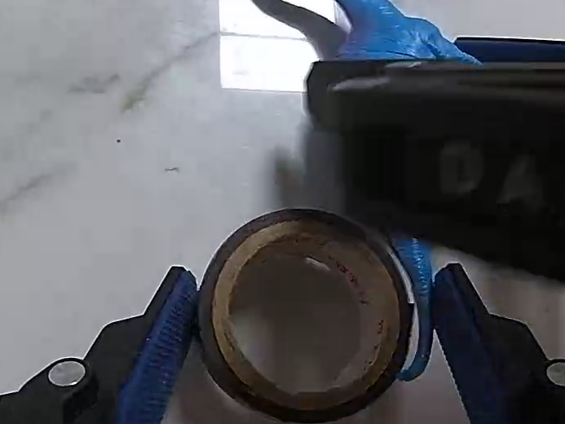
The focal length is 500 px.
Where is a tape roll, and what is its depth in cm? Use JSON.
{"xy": [338, 246], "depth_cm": 11.3}
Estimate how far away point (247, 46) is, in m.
0.155
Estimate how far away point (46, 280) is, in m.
0.112
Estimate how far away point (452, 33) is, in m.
0.186
